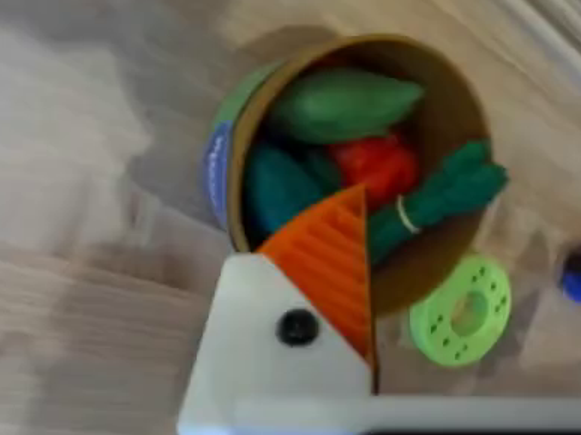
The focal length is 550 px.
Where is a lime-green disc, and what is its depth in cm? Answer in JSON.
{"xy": [458, 318], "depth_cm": 43.1}
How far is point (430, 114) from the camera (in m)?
0.304
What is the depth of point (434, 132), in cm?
30.7
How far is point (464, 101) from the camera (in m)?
0.276
